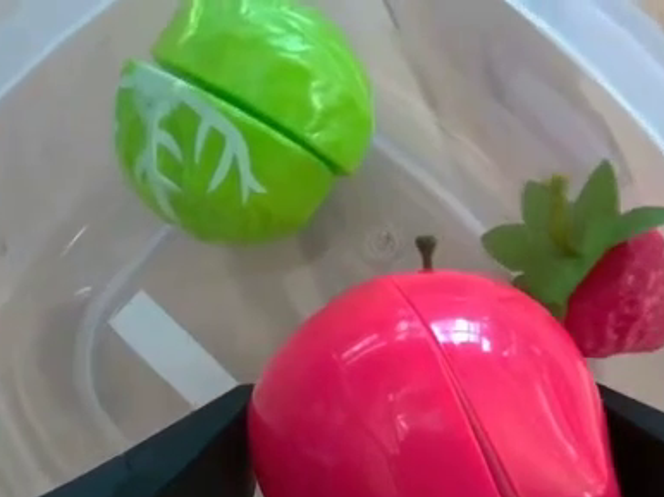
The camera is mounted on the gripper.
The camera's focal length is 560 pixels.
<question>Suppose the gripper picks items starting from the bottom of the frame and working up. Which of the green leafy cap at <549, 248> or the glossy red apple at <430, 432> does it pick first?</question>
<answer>The glossy red apple</answer>
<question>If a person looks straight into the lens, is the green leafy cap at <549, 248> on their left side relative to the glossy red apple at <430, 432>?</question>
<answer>Yes</answer>
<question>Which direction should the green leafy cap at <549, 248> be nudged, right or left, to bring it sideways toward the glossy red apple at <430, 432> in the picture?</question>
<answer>Left</answer>
